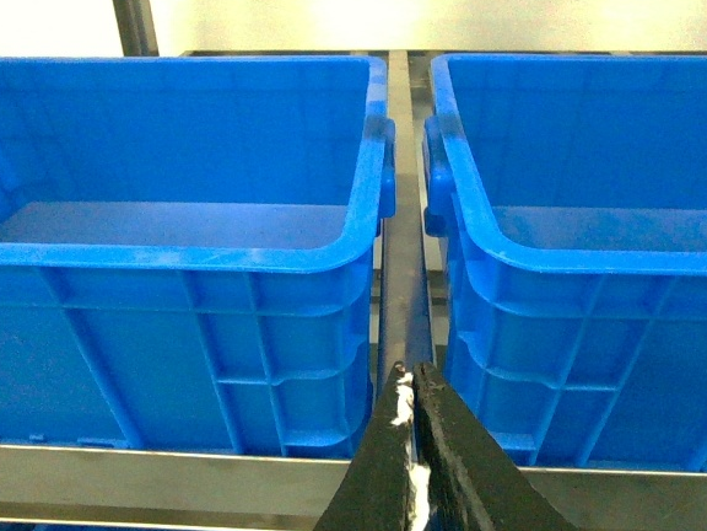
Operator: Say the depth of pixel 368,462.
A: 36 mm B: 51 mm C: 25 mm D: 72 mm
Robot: D: 72 mm
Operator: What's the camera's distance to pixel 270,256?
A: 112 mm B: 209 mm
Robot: B: 209 mm
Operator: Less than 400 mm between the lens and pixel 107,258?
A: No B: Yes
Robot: B: Yes
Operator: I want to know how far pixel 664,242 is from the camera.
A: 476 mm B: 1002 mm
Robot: A: 476 mm
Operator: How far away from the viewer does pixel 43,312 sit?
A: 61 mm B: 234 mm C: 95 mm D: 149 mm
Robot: B: 234 mm
